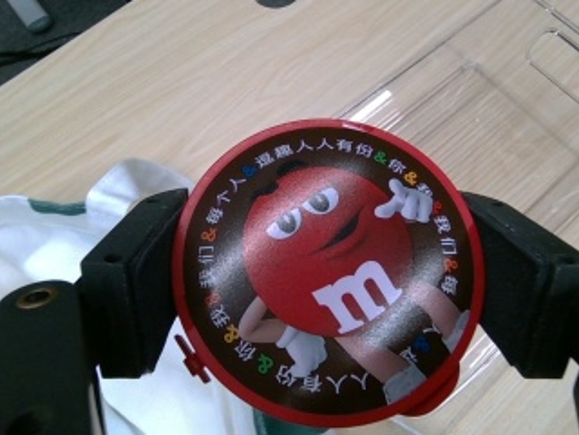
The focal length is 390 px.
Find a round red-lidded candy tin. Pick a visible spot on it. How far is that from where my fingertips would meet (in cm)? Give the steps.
Where the fingertips would meet: at (328, 243), depth ≈ 11.4 cm
Round red-lidded candy tin: at (328, 267), depth ≈ 7.0 cm
Forward = object depth - fingertip depth = 7.0 - 11.4 = -4.4 cm
Right of the fingertips ≈ -0.4 cm
Down from the fingertips ≈ 0.1 cm
Total distance = √(forward² + right² + down²) = √((-4.4)² + (-0.4)² + 0.1²) = 4.4 cm
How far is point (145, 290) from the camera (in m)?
0.07
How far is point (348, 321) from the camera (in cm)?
6.8
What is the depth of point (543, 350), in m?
0.07
